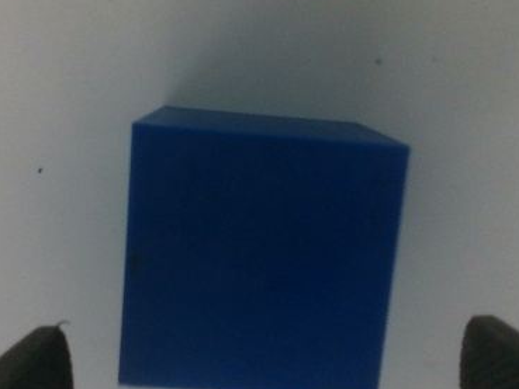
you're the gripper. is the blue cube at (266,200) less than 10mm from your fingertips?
No.
